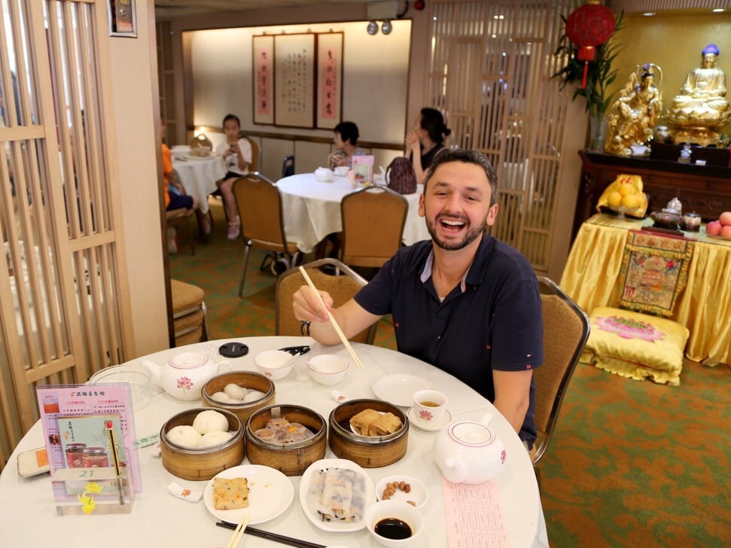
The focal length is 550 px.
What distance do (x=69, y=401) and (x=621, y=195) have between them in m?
3.70

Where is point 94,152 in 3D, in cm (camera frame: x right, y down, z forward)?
(-87, -39, 177)

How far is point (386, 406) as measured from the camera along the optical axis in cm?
128

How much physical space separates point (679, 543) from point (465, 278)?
1.33 meters

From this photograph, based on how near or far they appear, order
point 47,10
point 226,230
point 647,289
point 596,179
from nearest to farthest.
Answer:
point 47,10 → point 647,289 → point 596,179 → point 226,230

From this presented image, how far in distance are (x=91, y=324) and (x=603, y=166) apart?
3.68m

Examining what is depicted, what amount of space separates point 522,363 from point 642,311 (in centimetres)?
254

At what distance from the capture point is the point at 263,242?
407 centimetres

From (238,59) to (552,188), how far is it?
15.0 feet

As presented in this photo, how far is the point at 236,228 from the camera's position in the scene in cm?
581

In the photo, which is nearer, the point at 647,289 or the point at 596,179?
the point at 647,289

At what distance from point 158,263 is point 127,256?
0.13m

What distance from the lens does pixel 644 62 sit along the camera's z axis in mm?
4276

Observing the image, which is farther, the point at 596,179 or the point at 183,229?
the point at 183,229

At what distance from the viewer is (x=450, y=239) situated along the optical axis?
5.19 feet

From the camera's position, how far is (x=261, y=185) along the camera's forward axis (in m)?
3.81

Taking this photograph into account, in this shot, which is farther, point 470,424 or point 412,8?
point 412,8

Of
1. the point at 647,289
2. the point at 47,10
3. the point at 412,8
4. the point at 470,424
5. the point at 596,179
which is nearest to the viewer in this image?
the point at 470,424

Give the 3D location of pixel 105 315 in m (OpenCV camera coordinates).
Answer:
(-0.92, 0.15, 1.97)

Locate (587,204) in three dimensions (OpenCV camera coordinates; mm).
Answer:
(1789, -561, 4468)

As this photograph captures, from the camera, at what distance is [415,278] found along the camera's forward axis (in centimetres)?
173

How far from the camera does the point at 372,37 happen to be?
5965 mm

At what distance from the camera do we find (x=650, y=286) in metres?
3.52
